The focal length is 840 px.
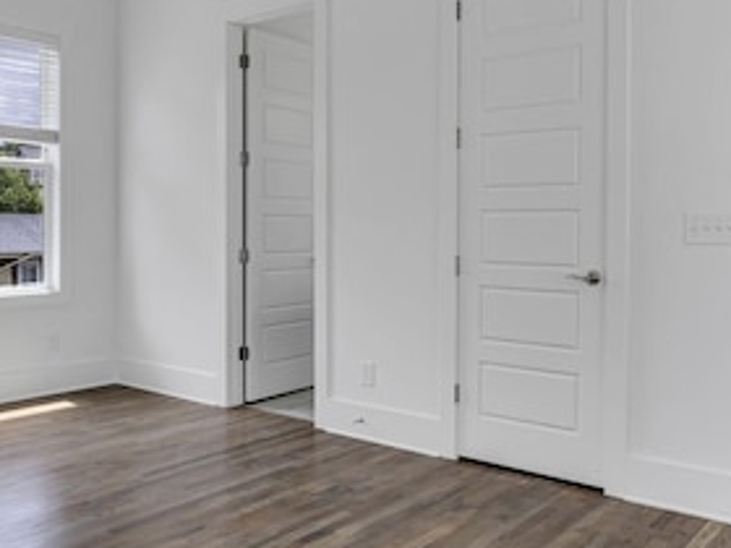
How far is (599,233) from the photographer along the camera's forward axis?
3636 millimetres

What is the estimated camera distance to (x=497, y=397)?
403cm

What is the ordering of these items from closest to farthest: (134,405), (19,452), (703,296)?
(703,296)
(19,452)
(134,405)

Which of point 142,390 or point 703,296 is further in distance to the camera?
point 142,390

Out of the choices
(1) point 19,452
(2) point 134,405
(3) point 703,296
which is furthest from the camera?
(2) point 134,405

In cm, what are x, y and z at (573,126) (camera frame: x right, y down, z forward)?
(91, -65, 369)

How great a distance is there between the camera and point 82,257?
5.82 metres

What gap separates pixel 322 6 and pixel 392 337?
1883mm

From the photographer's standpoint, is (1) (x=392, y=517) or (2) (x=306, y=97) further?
(2) (x=306, y=97)

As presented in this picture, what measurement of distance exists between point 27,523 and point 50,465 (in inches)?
31.7

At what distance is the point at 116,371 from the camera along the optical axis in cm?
607

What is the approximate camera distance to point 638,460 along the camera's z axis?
355 centimetres

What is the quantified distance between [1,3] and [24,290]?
187 centimetres

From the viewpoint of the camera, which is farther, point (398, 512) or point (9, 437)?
point (9, 437)

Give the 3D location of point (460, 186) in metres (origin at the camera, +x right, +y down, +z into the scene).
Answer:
(0.46, -0.43, 4.10)

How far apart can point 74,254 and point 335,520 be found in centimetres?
326

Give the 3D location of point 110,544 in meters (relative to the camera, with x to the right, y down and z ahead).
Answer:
(-0.93, 0.99, 3.09)

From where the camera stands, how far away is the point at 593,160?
3.64 m

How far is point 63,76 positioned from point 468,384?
3.52 m

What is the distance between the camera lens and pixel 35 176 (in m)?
5.61

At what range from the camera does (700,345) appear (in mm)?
3398

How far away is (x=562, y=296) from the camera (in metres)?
3.78

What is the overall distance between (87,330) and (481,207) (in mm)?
3224
